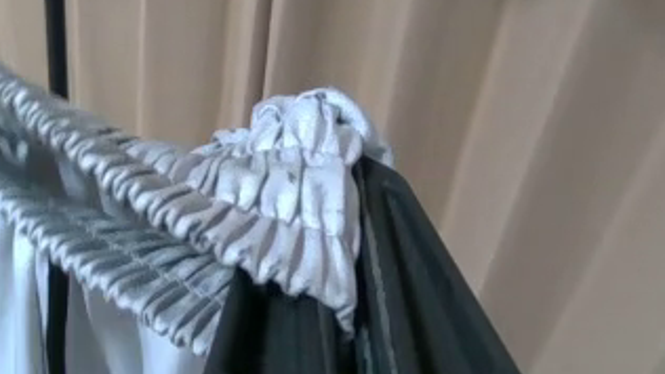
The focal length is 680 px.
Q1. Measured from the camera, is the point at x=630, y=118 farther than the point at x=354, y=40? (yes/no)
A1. No

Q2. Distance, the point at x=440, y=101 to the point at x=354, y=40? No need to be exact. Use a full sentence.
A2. The point at x=354, y=40 lies at a distance from the point at x=440, y=101 of about 133 millimeters.

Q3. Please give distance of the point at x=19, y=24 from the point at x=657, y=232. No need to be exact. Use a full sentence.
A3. The vector from the point at x=19, y=24 to the point at x=657, y=232 has a length of 960 millimeters.

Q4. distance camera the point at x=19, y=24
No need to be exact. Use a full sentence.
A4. The point at x=19, y=24 has a depth from the camera of 1074 millimeters.

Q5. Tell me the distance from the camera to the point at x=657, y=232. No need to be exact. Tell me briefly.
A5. The point at x=657, y=232 is at a depth of 762 millimeters.

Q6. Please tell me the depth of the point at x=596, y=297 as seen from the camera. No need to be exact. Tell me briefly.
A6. The scene depth at the point at x=596, y=297 is 837 millimeters.

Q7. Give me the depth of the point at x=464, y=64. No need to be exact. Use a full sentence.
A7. Looking through the camera, the point at x=464, y=64 is about 768 millimeters away.

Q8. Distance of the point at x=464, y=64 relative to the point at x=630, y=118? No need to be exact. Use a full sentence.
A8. The point at x=630, y=118 and the point at x=464, y=64 sit about 178 millimeters from each other.

